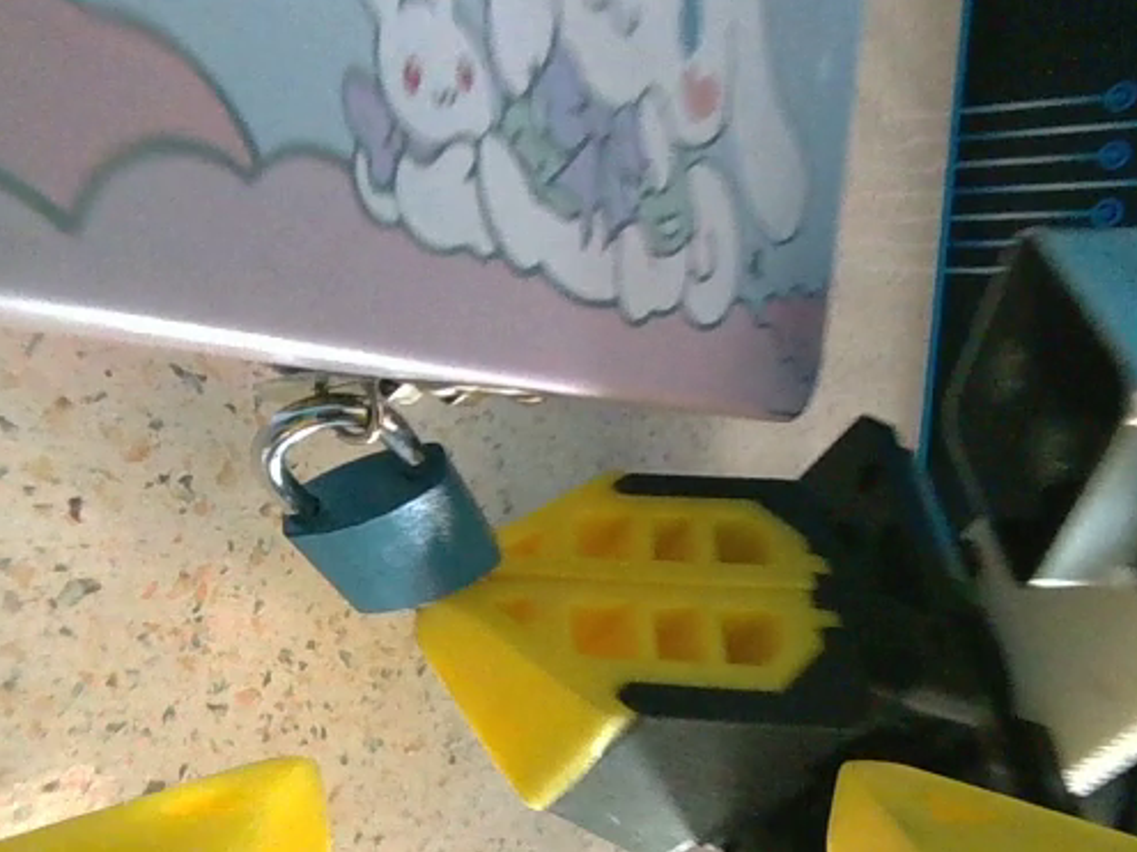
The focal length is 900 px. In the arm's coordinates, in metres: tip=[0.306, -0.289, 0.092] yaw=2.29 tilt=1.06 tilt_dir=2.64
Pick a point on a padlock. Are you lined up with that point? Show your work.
Padlock: pixel (389, 524)
Going straight down, the gripper lands at: (125, 658)
Error right in the picture ≈ 0.014 m
Error up in the picture ≈ 0.024 m
Picture right, in the arm's axes = (cos(yaw), sin(yaw)) = (cos(2.29), sin(2.29)) = (-0.659, 0.752)
Picture up, in the arm's axes = (-sin(yaw), cos(yaw)) = (-0.752, -0.659)
Move = error right × picture right + error up × picture up = 0.014 × (-0.659, 0.752) + 0.024 × (-0.752, -0.659) = (-0.027, -0.005) m
Goal = tip + move = (0.306, -0.289) + (-0.027, -0.005) = (0.279, -0.294) m
Distance to move = √((-0.027)² + (-0.005)²) = 0.027 m
Lined up (within 0.02 m)? 0.027 ≥ 0.02, so no
